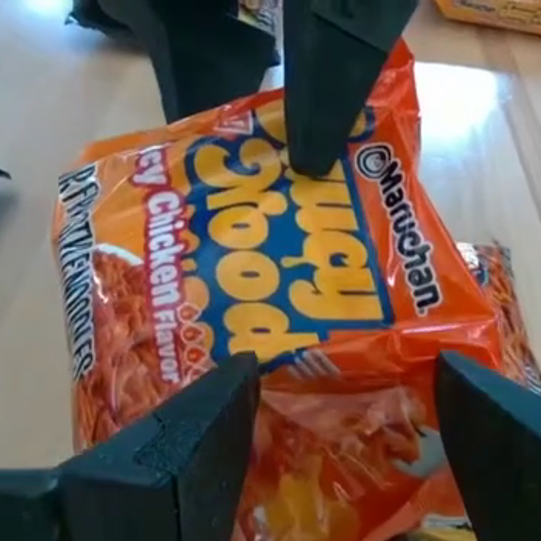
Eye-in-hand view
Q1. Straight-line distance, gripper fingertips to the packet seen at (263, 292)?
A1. 2.5cm

